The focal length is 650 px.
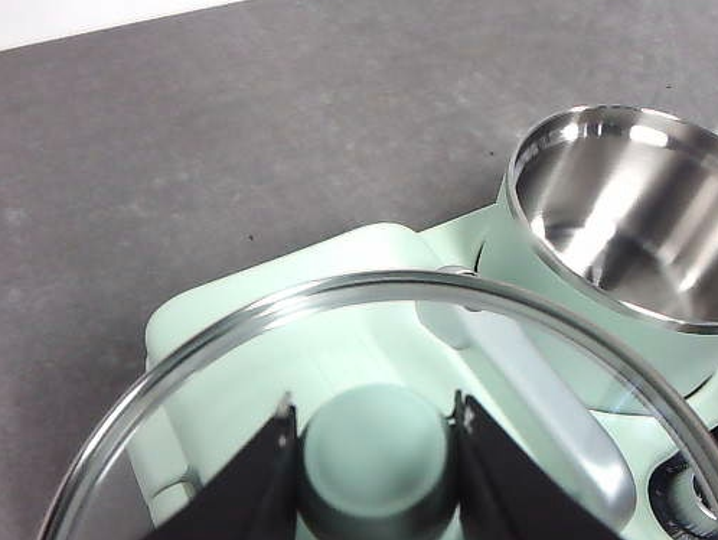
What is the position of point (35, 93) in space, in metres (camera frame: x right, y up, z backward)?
(-0.269, 0.147, -0.556)

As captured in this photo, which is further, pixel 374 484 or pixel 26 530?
pixel 26 530

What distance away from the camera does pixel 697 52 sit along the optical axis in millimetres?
688

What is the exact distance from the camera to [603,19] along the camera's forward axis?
0.712 metres

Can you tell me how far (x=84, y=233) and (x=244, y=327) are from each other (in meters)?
0.334

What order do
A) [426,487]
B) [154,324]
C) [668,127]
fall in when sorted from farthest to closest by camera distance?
[668,127] > [154,324] > [426,487]

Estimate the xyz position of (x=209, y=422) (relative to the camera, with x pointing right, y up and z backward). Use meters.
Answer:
(-0.068, -0.070, -0.304)

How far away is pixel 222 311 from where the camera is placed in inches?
13.35

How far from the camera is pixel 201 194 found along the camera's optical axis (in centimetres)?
50.4

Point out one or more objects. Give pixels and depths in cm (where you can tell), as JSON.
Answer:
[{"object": "round clear glass lid", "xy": [192, 396]}, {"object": "mint-green cylindrical steamer pot", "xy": [646, 244], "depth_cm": 41.8}]

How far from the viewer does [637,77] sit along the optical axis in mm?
653

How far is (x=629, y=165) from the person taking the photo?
398 millimetres

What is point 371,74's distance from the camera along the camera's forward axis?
616 millimetres

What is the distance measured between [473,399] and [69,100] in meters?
0.537

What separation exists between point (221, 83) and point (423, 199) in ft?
0.709

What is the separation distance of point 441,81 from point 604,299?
1.223ft

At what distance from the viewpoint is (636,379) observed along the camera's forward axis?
17.2 centimetres

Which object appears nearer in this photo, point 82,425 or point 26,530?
point 26,530
